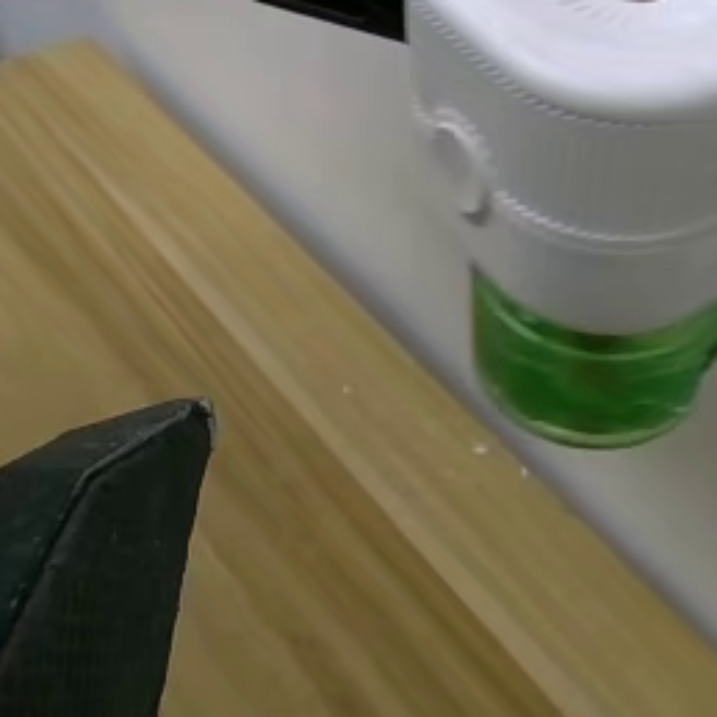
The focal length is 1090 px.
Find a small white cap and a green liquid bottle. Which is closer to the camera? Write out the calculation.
Small white cap: pixel (643, 37), depth ≈ 12.3 cm
Green liquid bottle: pixel (593, 391), depth ≈ 16.4 cm
Depths: 12.3 < 16.4
Closer to the camera: small white cap
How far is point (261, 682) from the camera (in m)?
0.362
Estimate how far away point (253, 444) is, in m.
0.435
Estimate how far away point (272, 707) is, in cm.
35.5
